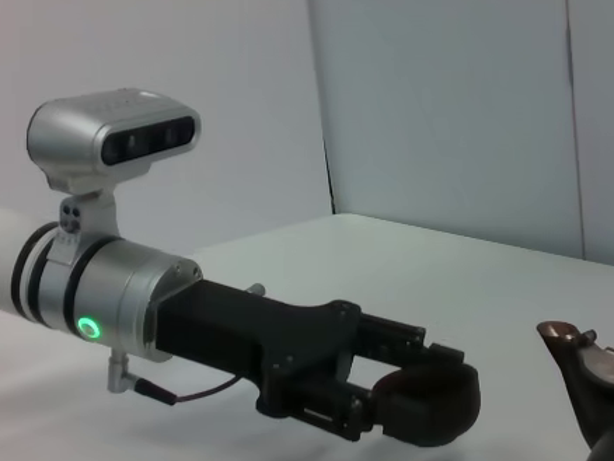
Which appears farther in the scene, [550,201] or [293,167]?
[293,167]

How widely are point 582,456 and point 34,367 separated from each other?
41.9 centimetres

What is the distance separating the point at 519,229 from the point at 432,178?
0.126 meters

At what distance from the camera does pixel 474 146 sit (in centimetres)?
83.8

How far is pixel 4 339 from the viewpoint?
29.09 inches

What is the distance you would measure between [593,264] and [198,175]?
1.470 feet

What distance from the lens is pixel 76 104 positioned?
1.393ft

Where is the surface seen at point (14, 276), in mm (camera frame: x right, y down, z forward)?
(-150, 24, 452)

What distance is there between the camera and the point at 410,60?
0.888 meters

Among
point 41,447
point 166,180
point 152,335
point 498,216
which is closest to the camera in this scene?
point 152,335

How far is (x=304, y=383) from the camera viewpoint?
0.384 m

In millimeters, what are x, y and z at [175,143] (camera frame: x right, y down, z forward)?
(-69, -46, 455)

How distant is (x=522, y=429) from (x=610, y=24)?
368 mm

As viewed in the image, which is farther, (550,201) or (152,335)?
(550,201)

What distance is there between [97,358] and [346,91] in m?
0.468

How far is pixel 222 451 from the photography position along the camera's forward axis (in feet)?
1.589

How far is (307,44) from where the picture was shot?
1016 mm

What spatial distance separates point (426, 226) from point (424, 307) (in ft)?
0.867

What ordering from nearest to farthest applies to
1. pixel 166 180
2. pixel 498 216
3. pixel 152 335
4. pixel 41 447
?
1. pixel 152 335
2. pixel 41 447
3. pixel 498 216
4. pixel 166 180

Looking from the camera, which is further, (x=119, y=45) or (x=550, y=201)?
(x=119, y=45)

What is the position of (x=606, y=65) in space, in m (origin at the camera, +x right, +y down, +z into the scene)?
(0.245, -0.136, 0.686)

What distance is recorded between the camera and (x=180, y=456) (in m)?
0.486

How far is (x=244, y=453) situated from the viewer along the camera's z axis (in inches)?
18.84
